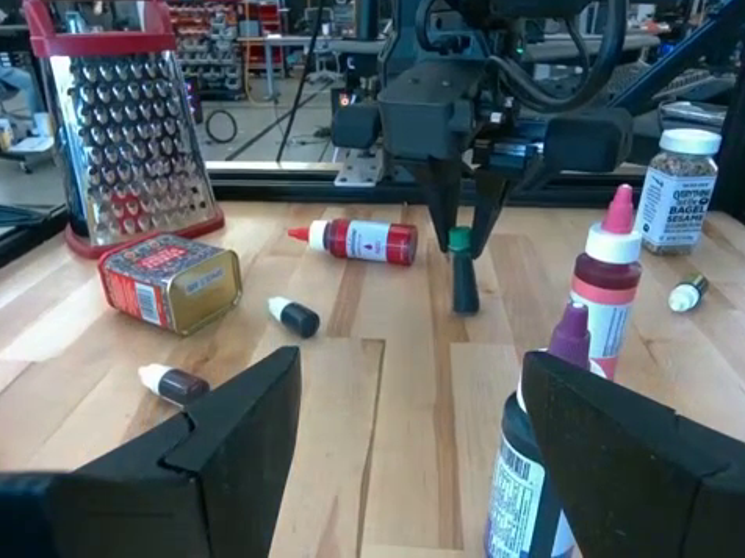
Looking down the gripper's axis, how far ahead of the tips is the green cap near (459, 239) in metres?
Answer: approximately 0.250 meters
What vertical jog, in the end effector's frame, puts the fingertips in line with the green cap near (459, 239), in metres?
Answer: 0.039 meters down
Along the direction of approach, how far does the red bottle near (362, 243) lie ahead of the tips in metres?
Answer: approximately 0.337 meters
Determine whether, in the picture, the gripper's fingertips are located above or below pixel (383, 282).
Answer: below
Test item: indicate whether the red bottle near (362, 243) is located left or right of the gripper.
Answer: left
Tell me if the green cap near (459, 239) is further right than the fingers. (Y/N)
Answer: Y
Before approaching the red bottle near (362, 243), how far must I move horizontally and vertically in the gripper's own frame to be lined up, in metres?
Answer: 0.016 meters to the left, then 0.066 meters down
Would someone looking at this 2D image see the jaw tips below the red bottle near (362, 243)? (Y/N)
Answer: Y
